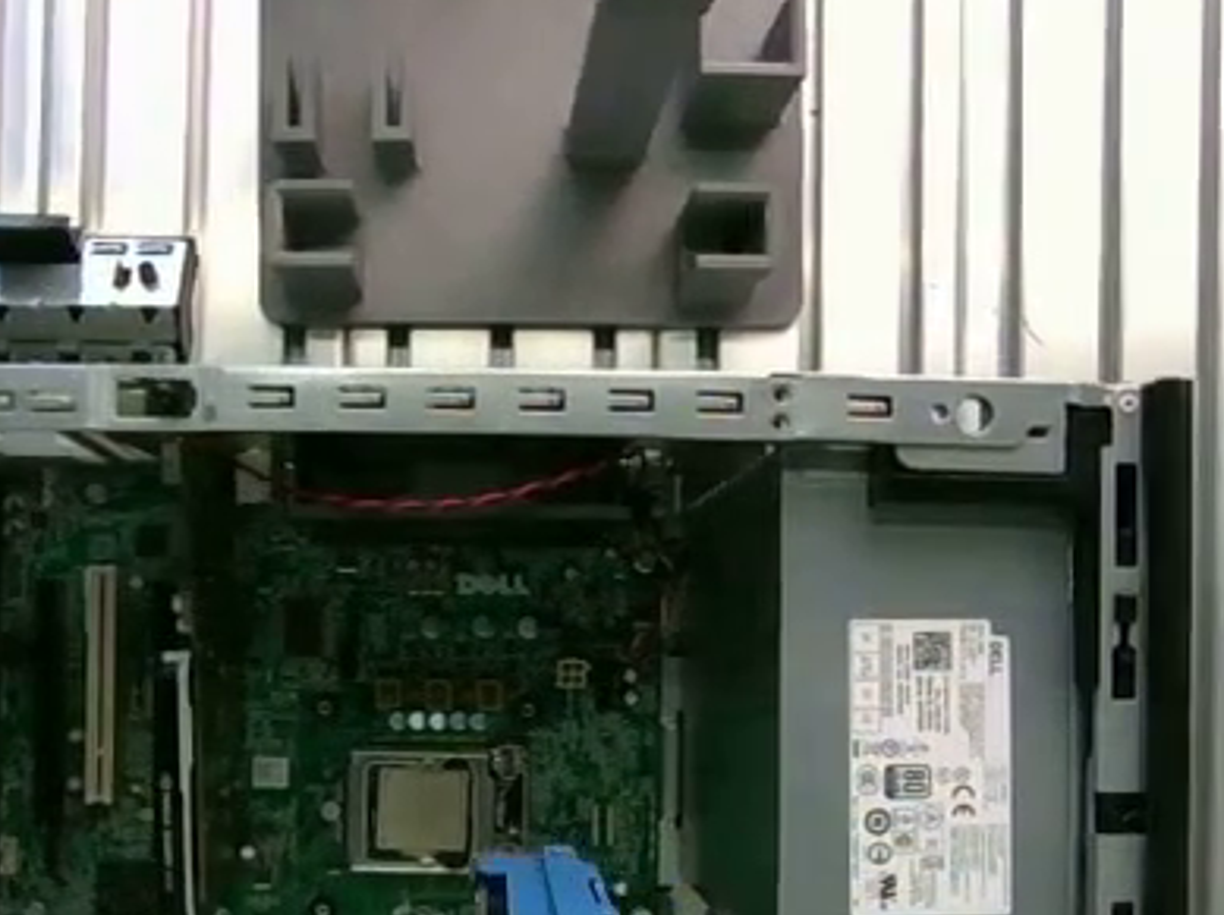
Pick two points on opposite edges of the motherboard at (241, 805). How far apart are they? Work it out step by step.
True span ≈ 24.5 cm
Opposite edges: (0, 802), (664, 811)
Apparent span = √((664 − 0)² + (811 − 802)²) = 664 px
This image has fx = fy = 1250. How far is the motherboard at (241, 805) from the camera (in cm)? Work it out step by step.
Depth = focal length × true span / apparent span = 1250 × 24.5 / 664 = 46.1 cm
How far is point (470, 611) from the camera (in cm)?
46.1
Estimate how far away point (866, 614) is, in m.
0.324
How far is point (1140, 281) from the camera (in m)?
0.487
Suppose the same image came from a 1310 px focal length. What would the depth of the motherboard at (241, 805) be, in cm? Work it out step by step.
Depth = focal length × true span / apparent span = 1310 × 24.5 / 664 = 48.3 cm
